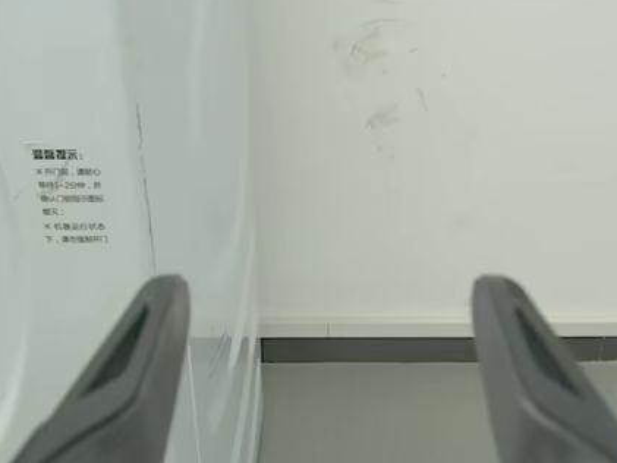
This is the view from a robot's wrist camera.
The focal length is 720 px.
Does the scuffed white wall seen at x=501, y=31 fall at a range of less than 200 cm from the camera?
yes
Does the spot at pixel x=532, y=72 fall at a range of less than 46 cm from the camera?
no
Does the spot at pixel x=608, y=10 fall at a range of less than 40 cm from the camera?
no
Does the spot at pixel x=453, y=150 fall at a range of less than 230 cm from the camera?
yes
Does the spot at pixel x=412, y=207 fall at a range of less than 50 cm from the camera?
no
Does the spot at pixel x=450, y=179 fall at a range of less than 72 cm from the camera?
no
